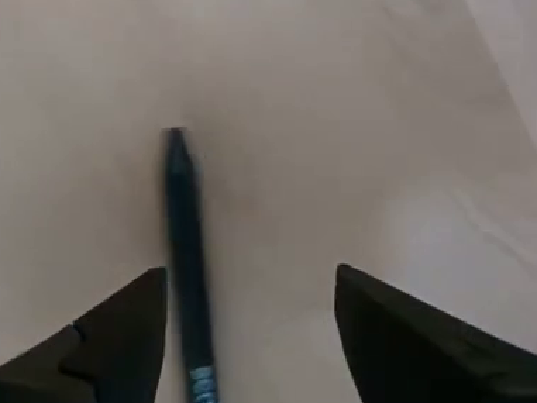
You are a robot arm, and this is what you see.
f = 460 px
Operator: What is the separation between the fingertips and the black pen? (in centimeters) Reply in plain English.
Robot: About 3.2 cm.
